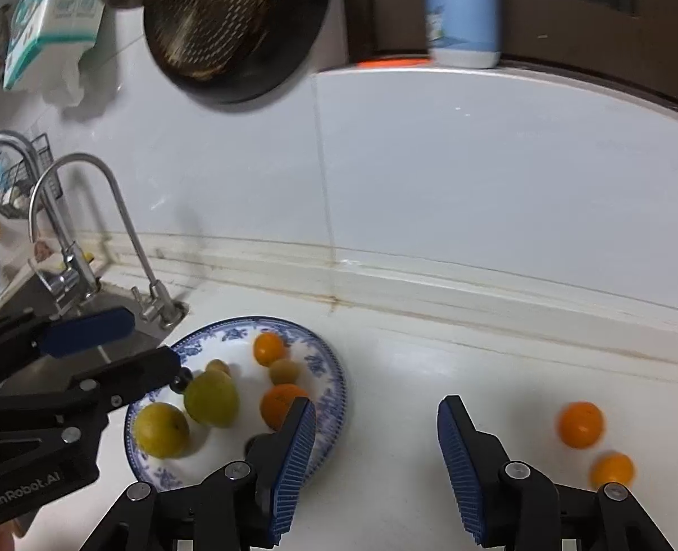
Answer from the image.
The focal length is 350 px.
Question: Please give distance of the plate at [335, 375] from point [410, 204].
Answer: 16.8 centimetres

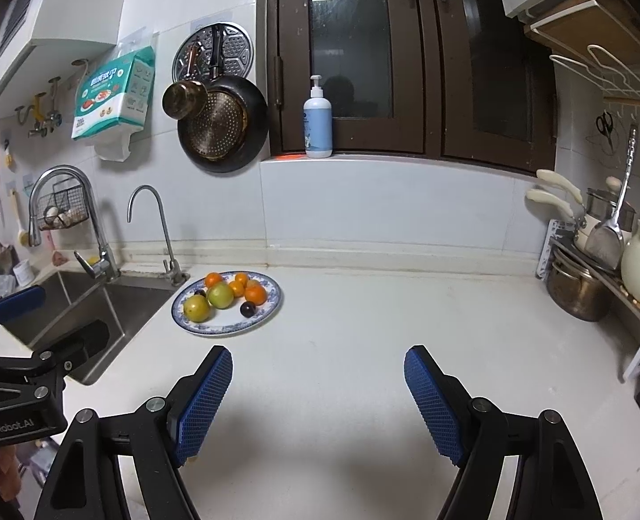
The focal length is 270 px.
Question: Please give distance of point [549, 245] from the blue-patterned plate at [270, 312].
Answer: 66.9 centimetres

